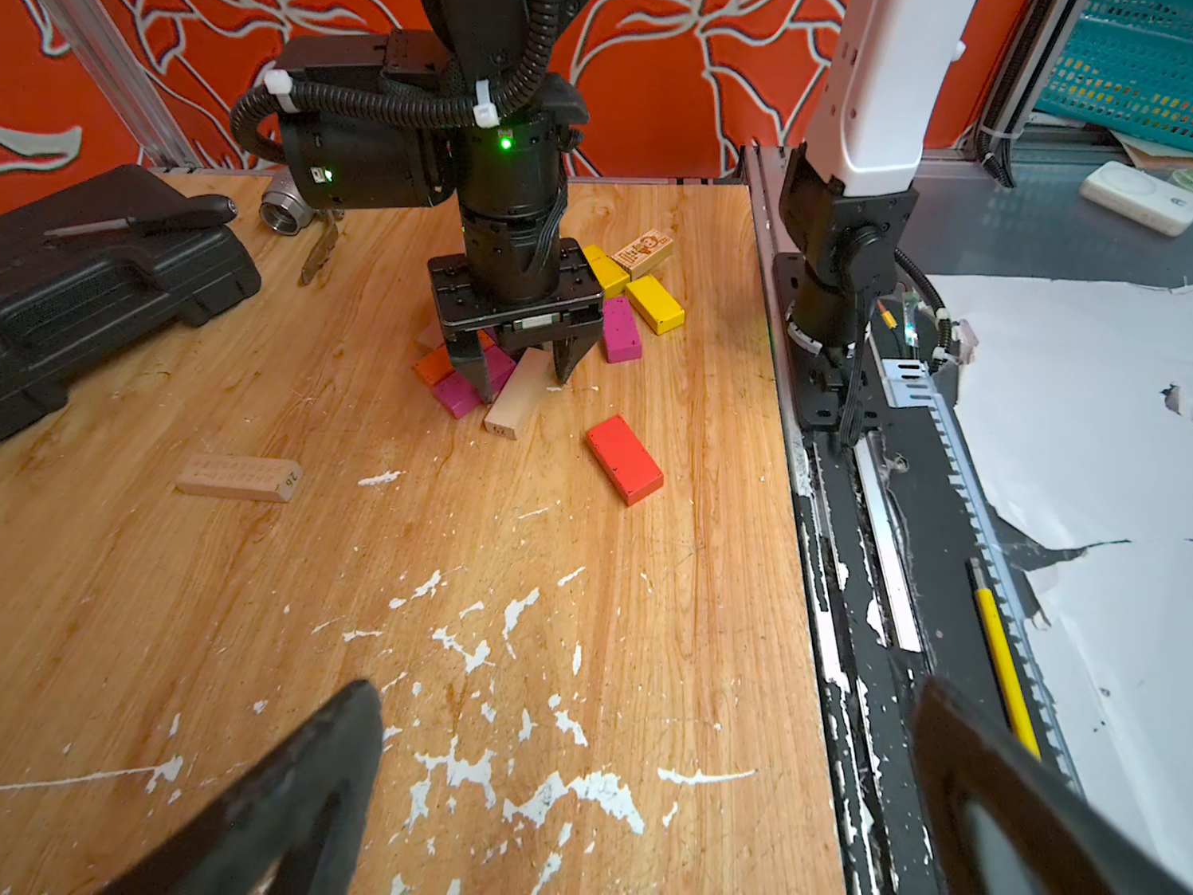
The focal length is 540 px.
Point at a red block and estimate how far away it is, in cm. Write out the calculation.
Position in the image: (634, 474)
Edges: (600, 424), (649, 494)
Size in the image = √((649 - 600)² + (494 - 424)²) = 85 px
Actual size ≈ 6.3 cm
Depth = focal length × actual size / size in the image = 540 × 6.3 / 85 = 40.0 cm
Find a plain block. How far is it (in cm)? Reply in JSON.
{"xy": [624, 342], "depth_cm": 45.0}
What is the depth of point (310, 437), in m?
0.41
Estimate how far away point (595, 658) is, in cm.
31.3
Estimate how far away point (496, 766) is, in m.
0.28
